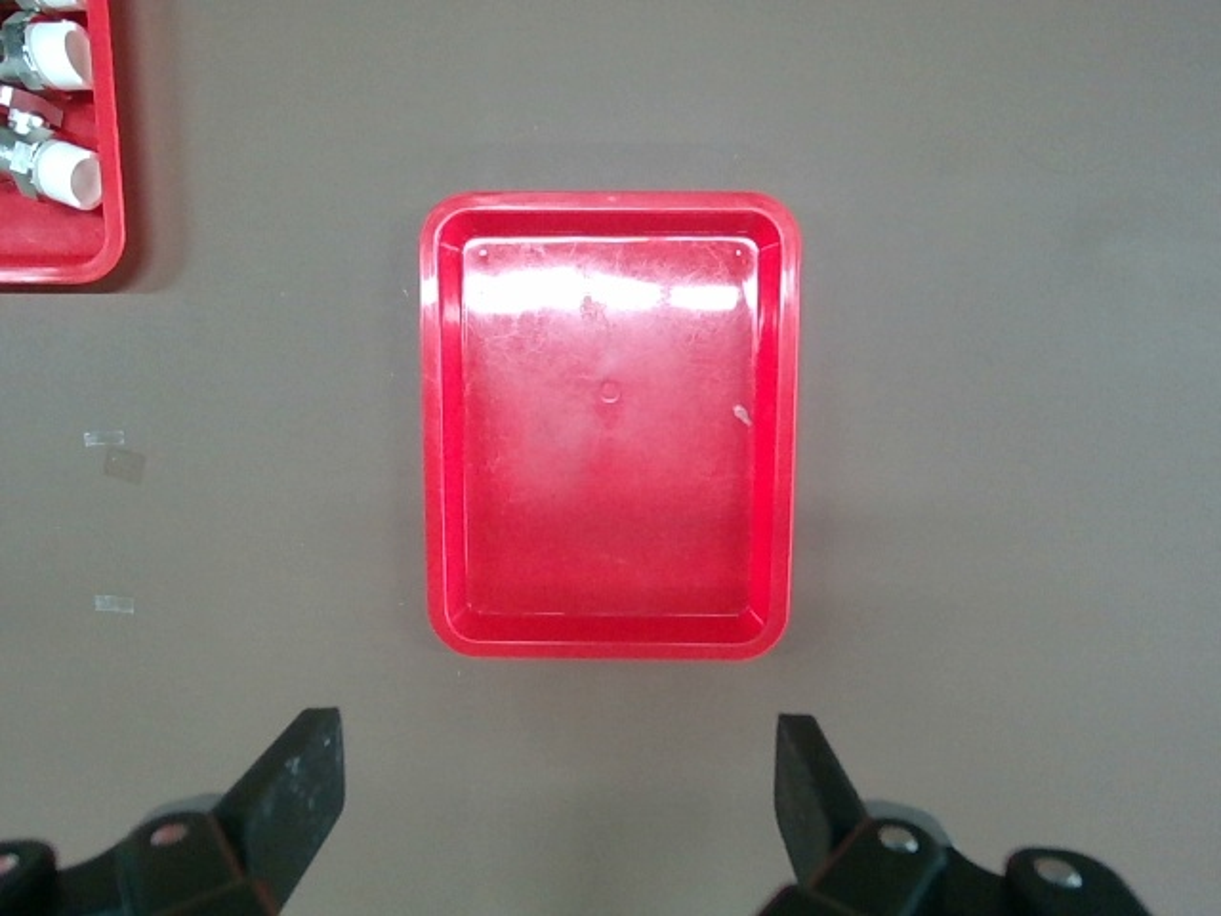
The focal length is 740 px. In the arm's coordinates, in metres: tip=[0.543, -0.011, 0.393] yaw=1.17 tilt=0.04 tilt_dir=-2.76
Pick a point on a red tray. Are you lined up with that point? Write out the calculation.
Red tray: pixel (607, 334)
Going straight down, the gripper lands at: (612, 495)
Gap right in the picture ≈ -0.001 m
Gap up in the picture ≈ 0.119 m
Picture right, in the arm's axes = (cos(yaw), sin(yaw)) = (cos(1.17), sin(1.17)) = (0.390, 0.921)
Picture up, in the arm's axes = (-sin(yaw), cos(yaw)) = (-0.921, 0.390)
Move = gap right × picture right + gap up × picture up = -0.001 × (0.390, 0.921) + 0.119 × (-0.921, 0.390) = (-0.110, 0.045) m
New position = tip + move = (0.543, -0.011) + (-0.110, 0.045) = (0.433, 0.034) m
Distance to move = √((-0.110)² + 0.045²) = 0.119 m
Lined up (within 0.02 m)? 0.119 ≥ 0.02, so no
